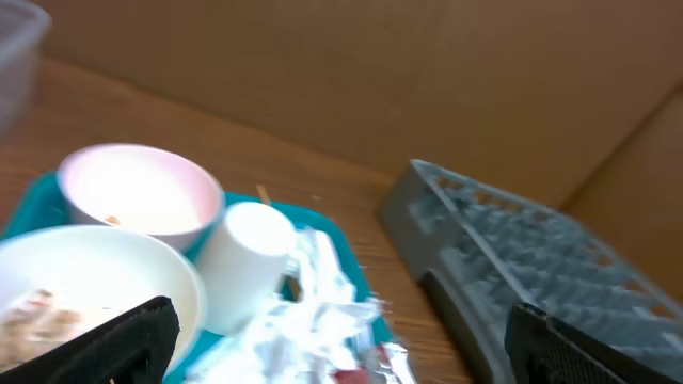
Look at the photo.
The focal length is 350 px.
**Am I, at my fingertips, closer than 100 millimetres to the white bowl at (102, 266)?
A. Yes B. No**
B. No

**Left or right of the claw is the teal tray at (41, 212)?
A. left B. right**
A. left

**how far ahead along the gripper direction is the teal tray at (41, 212)
A. 80 millimetres B. 160 millimetres**
B. 160 millimetres

